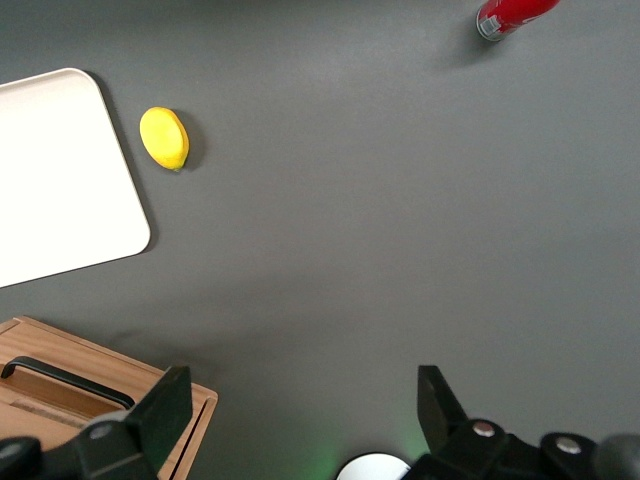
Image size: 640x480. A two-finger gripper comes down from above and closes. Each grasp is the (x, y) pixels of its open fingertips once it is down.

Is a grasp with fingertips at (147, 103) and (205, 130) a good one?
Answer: No

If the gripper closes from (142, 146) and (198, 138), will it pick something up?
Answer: Yes

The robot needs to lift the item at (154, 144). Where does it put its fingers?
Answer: [[157, 166], [183, 109]]

